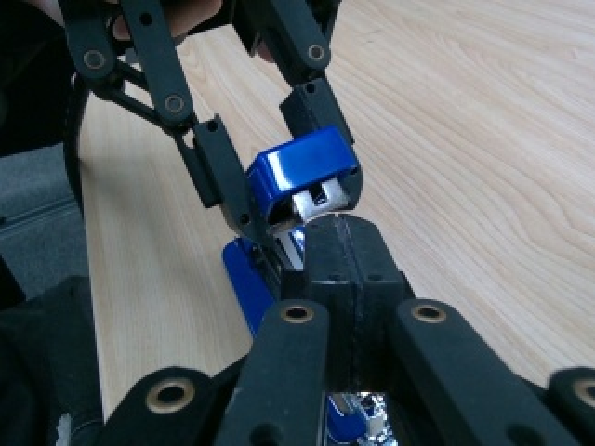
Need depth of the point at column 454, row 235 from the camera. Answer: 22.2 centimetres.
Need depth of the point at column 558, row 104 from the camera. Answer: 29.4 centimetres.
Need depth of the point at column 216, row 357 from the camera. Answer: 19.0 centimetres.
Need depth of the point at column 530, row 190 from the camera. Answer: 23.7 centimetres.
